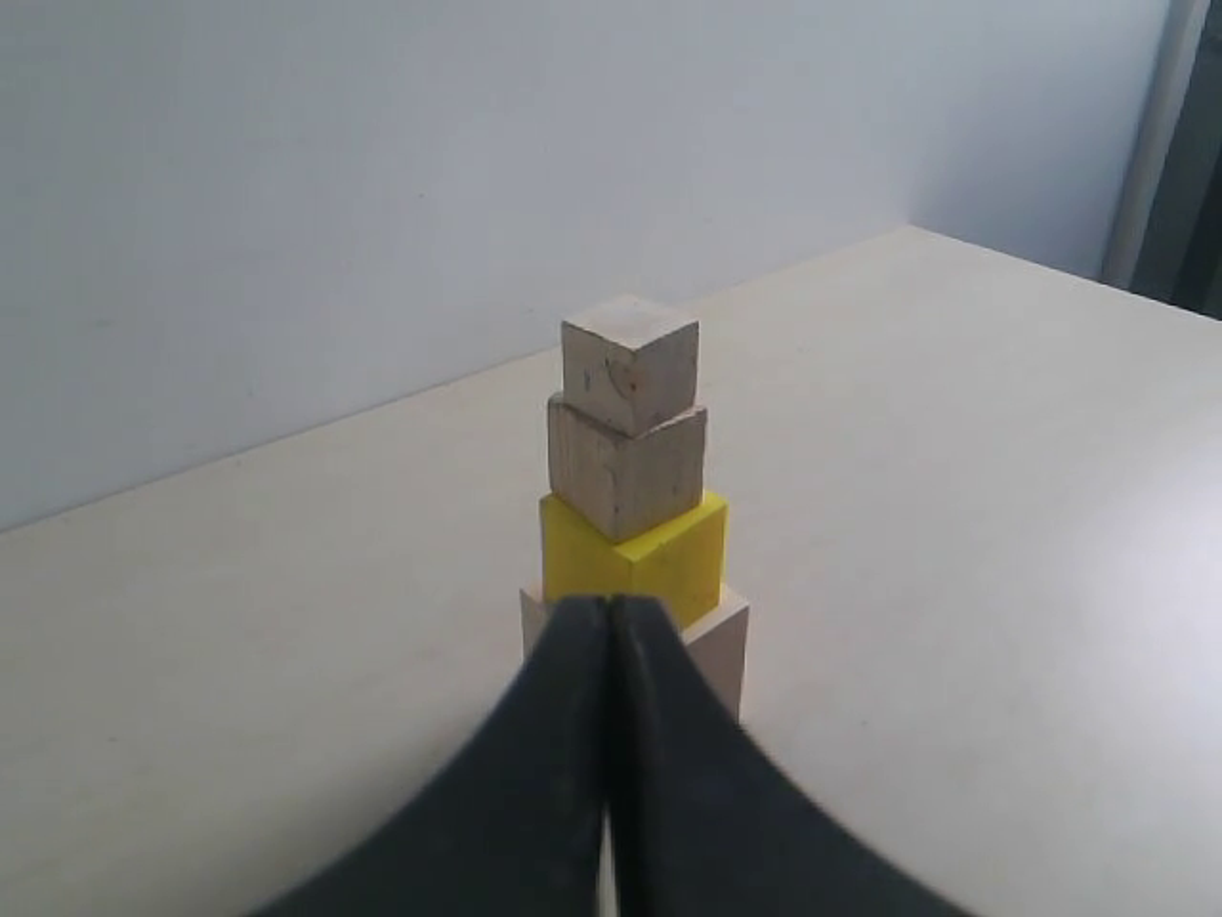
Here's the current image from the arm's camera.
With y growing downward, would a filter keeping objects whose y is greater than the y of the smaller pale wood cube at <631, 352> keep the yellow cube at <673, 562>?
yes
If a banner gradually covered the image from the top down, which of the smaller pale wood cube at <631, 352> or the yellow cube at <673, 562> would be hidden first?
the smaller pale wood cube
